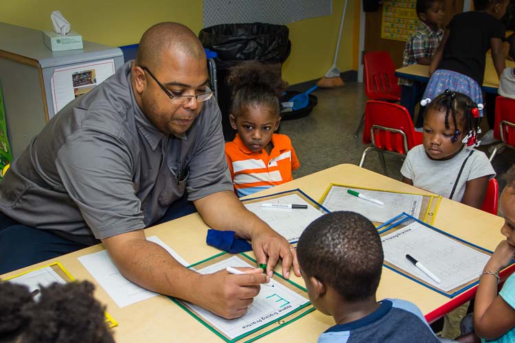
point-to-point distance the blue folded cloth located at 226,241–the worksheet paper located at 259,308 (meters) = 0.25
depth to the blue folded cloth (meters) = 1.99
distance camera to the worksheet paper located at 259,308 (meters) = 1.80
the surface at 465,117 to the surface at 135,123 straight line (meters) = 1.05
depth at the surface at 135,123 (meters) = 2.07
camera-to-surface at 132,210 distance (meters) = 1.94
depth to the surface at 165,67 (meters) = 2.01
